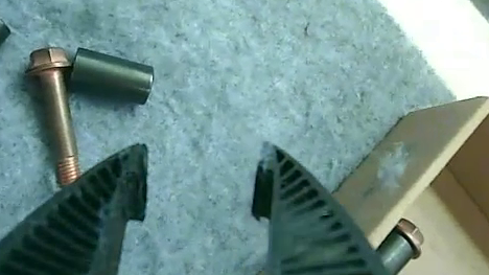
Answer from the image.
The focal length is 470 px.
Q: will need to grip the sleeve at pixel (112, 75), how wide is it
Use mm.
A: around 18 mm
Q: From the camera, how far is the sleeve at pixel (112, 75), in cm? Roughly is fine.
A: around 20 cm
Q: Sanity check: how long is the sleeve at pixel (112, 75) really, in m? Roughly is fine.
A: around 0.03 m
